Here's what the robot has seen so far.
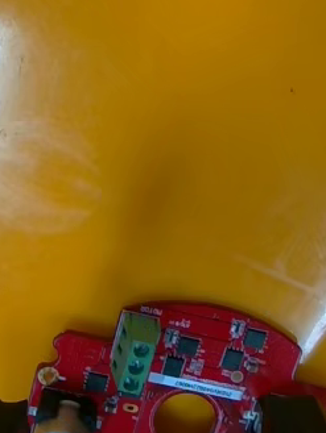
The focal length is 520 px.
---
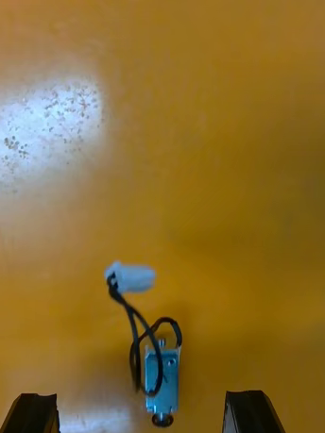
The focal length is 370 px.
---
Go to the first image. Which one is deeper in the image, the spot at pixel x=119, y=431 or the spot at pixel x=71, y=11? spot at pixel x=119, y=431
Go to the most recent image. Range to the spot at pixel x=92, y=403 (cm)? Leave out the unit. 12.4
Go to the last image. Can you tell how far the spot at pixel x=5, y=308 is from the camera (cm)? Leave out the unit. 11.9
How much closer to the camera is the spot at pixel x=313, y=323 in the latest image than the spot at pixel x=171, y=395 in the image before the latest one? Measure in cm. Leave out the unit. 3.6
